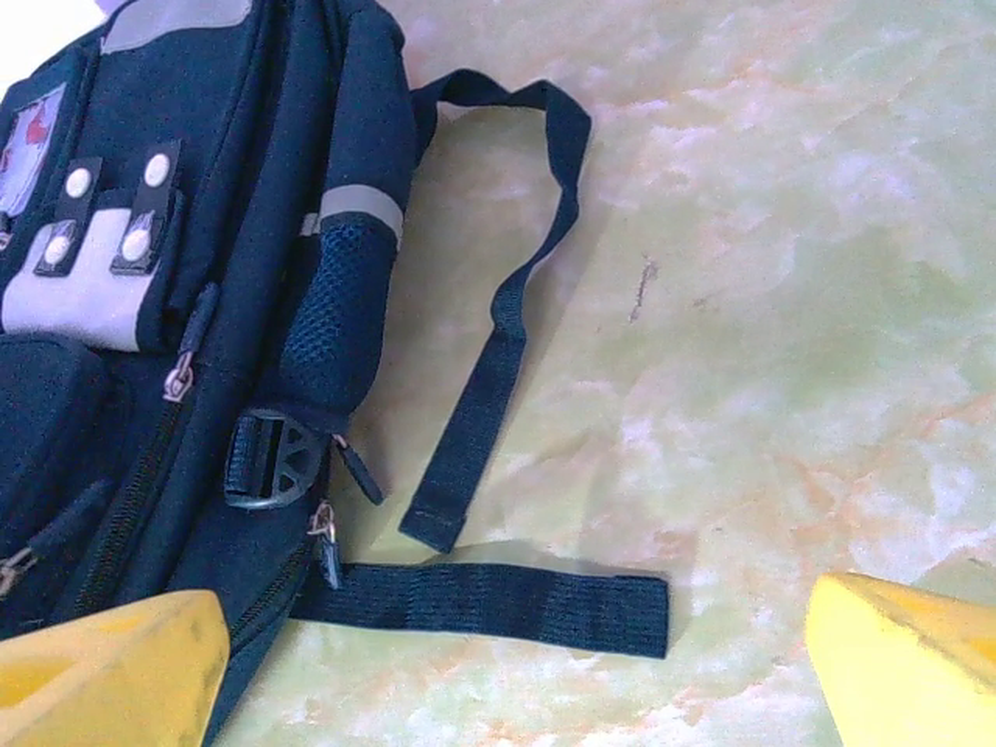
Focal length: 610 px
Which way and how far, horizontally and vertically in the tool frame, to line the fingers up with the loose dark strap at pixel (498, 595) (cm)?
Left: 0.3 cm and down: 9.3 cm.
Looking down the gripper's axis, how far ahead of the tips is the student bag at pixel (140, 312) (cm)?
14.2 cm.
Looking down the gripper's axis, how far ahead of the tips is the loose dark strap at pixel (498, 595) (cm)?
9.7 cm.
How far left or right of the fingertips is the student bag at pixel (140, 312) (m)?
Left: 0.135 m.
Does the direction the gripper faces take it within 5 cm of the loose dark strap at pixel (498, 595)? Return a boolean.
False
